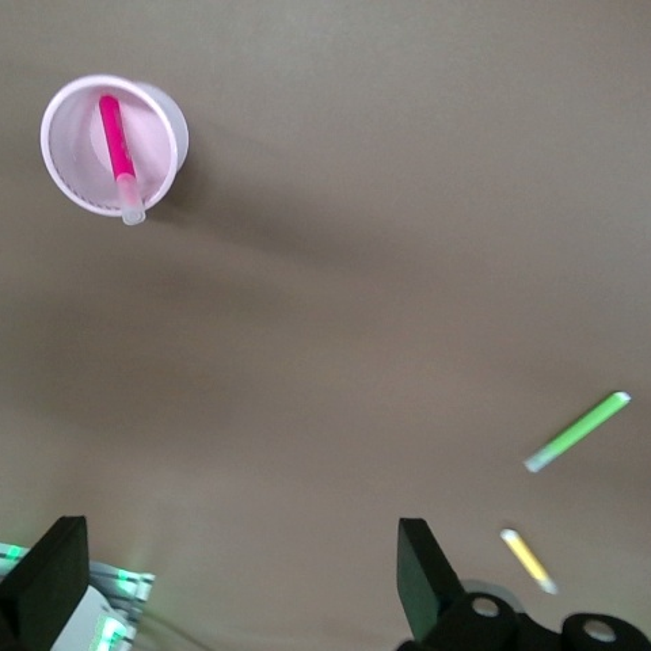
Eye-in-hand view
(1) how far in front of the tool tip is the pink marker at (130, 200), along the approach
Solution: Approximately 20.9 centimetres.
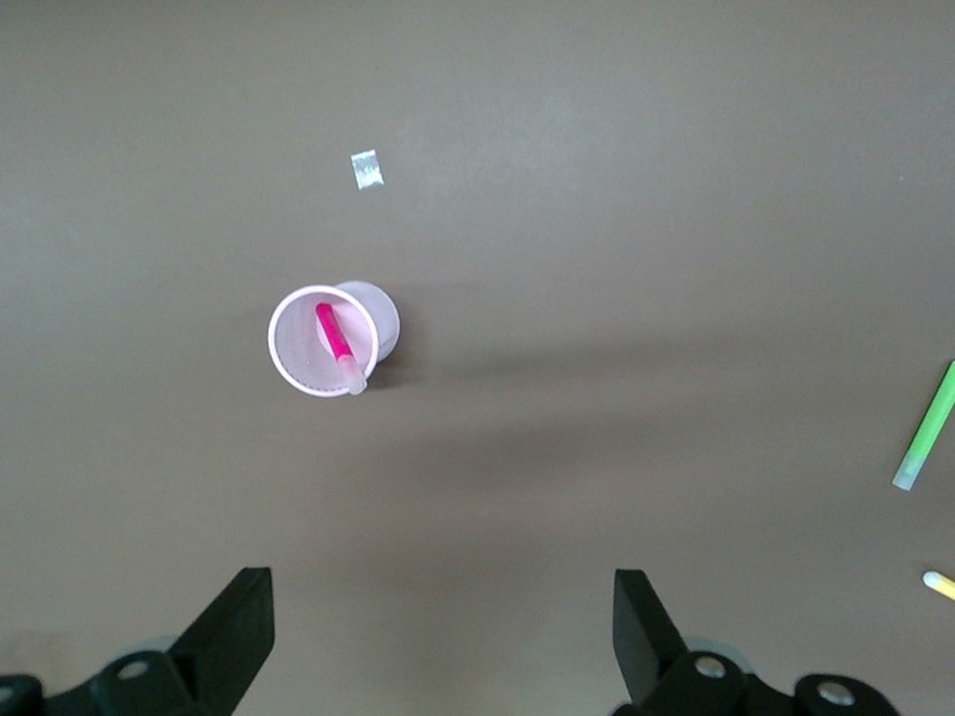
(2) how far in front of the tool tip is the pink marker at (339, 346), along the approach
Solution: Approximately 33.6 centimetres.
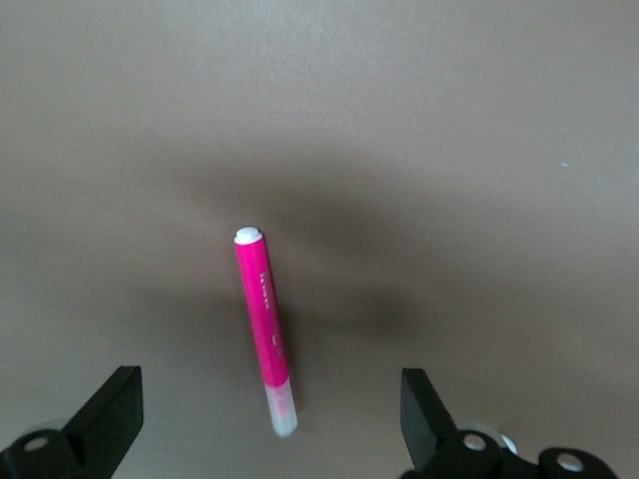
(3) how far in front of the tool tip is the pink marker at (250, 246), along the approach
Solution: Approximately 7.8 centimetres.
